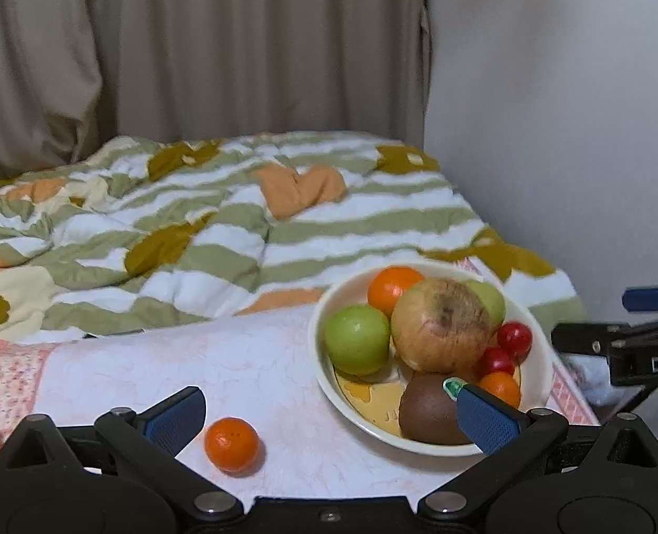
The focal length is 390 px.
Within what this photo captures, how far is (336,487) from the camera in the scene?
0.755ft

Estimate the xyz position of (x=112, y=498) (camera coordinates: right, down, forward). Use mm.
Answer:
(-39, 40, 53)

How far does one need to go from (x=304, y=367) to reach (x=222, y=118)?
1.226m

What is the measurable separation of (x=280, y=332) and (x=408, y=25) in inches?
49.07

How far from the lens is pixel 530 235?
90.1cm

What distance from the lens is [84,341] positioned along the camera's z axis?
12.95 inches

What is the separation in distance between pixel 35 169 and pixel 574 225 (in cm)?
162.1

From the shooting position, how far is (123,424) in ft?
0.284

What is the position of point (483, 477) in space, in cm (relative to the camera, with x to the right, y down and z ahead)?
(3.1, 4.1, 6.5)

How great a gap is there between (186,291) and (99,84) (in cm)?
87.0

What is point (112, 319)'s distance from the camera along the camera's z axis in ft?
1.894

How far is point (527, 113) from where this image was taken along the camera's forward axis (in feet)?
2.696

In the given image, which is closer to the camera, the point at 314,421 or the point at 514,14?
the point at 314,421

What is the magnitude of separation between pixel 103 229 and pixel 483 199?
1004mm

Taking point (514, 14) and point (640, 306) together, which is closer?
point (640, 306)

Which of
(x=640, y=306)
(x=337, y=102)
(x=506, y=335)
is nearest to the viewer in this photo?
(x=640, y=306)

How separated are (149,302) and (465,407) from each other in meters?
0.540

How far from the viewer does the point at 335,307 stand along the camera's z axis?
0.331 m

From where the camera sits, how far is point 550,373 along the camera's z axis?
264 mm

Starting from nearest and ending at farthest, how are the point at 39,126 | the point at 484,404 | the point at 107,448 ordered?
the point at 107,448 → the point at 484,404 → the point at 39,126

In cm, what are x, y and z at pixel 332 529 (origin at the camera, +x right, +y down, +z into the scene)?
(0.0, 4.2, 5.3)

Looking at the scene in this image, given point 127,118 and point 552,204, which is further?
point 127,118

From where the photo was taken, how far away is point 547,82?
0.727 meters
